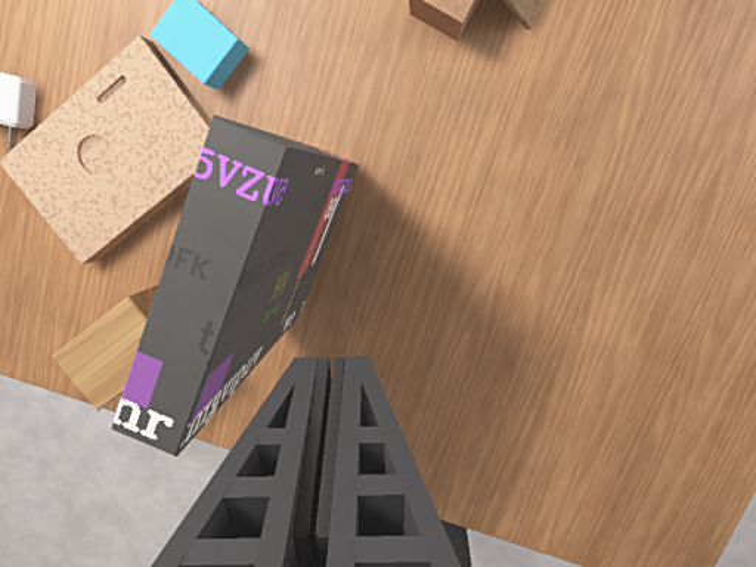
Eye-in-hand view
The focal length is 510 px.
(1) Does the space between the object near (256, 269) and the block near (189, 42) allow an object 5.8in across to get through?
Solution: No.
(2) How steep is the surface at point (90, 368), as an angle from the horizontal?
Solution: ~0°.
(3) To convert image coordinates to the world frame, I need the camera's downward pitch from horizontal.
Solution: ~78°.
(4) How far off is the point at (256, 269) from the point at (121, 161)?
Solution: ~8.5in.
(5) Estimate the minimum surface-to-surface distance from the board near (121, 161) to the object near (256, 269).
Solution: ~2.3in.
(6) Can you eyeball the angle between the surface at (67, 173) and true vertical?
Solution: ~90°.
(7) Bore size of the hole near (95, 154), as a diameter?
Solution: ~1.0in.
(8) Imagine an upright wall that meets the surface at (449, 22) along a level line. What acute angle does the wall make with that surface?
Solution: ~1°.
